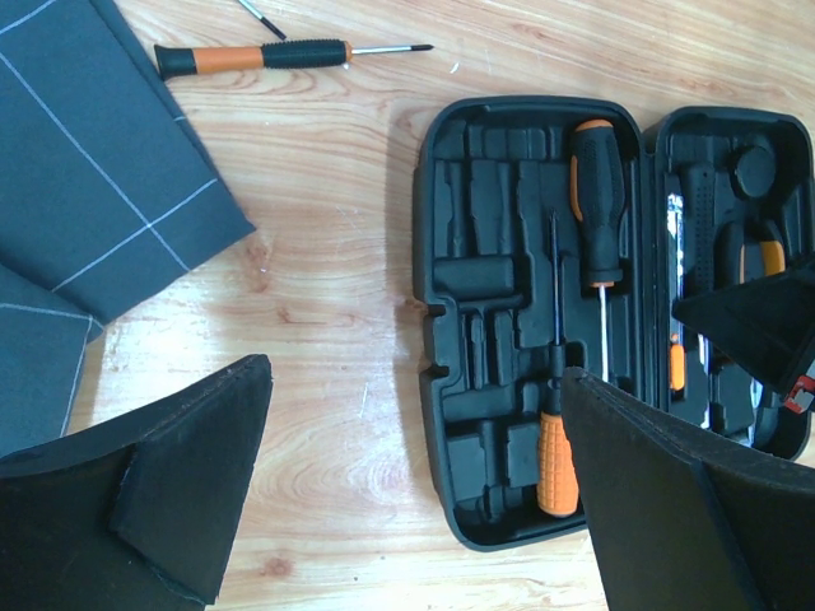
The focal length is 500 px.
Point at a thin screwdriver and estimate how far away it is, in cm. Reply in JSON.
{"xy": [296, 54], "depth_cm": 25.0}
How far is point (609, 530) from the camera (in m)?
0.11
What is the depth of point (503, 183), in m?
0.28
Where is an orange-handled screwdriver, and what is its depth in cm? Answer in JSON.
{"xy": [558, 493], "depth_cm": 29.7}
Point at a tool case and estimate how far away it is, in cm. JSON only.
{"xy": [493, 168], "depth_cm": 27.6}
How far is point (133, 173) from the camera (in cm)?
22.9
